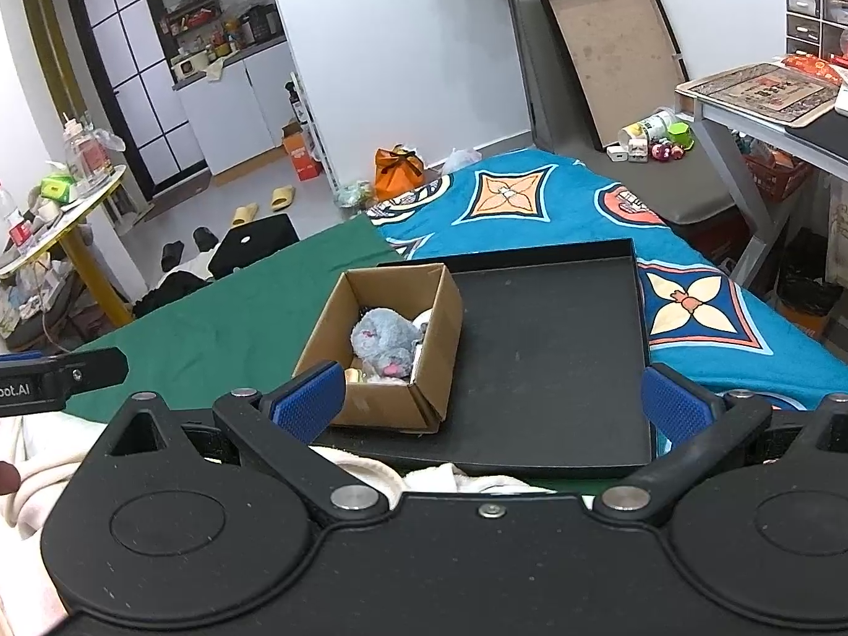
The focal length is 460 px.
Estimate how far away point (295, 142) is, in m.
2.185
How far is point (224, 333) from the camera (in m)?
0.711
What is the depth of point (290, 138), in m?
2.173
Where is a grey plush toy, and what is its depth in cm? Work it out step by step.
Position in the image: (384, 338)
Edge pixels: (375, 371), (394, 311)
Apparent size = sqrt((394 - 375)^2 + (371 - 311)^2) = 63 px
Real size: about 7.6 cm
Distance from the camera = focal length * real size / apparent size = 460 * 7.6 / 63 = 55.5 cm
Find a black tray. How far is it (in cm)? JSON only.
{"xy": [552, 346], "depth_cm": 55.1}
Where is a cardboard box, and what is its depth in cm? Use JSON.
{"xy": [408, 290], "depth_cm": 60.0}
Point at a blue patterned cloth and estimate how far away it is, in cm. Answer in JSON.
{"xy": [710, 330], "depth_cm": 51.2}
